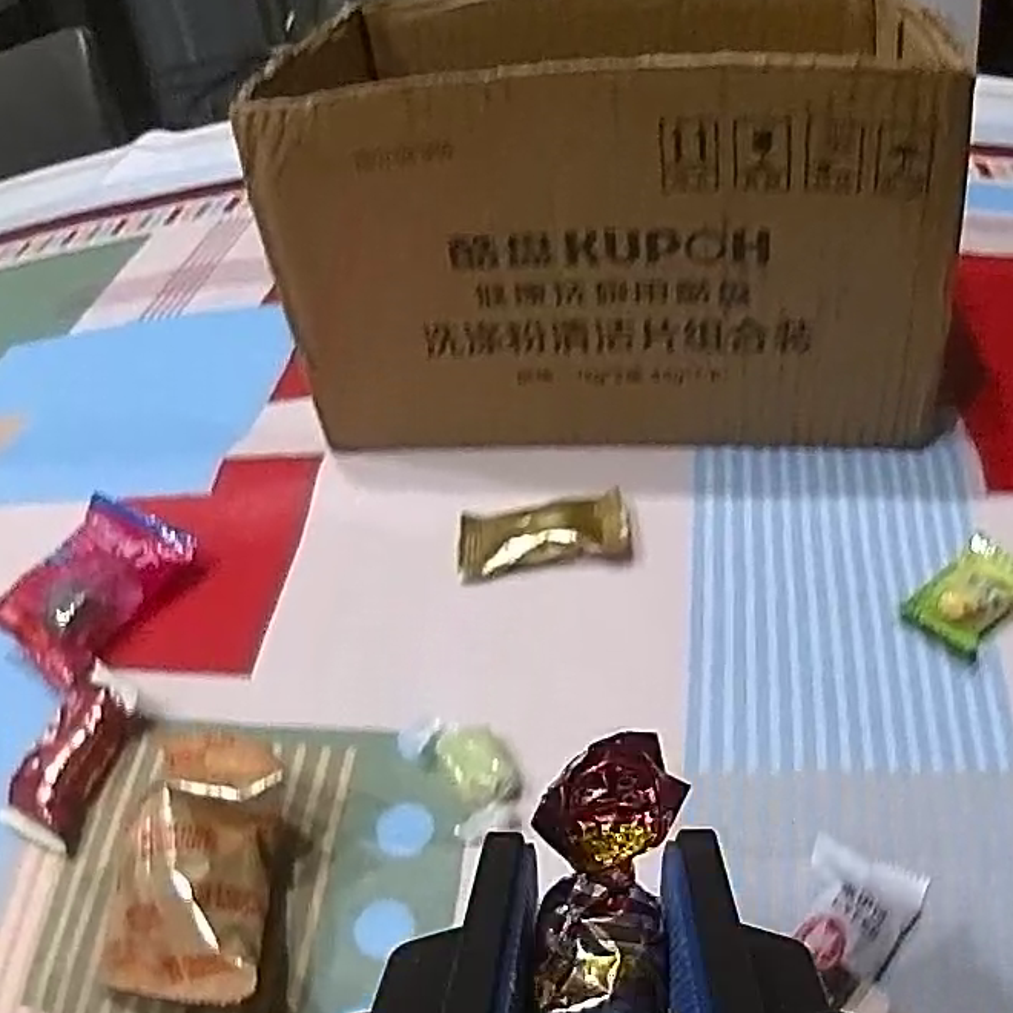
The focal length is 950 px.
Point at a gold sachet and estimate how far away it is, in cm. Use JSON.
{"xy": [545, 534], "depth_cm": 32.1}
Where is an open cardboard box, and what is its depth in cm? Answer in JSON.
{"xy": [616, 313], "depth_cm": 30.7}
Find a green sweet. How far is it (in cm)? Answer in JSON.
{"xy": [969, 596], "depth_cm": 28.2}
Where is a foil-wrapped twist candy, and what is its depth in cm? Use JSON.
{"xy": [599, 966], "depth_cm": 10.0}
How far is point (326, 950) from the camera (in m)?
0.24
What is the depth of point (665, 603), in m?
0.31
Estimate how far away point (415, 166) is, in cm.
26.9
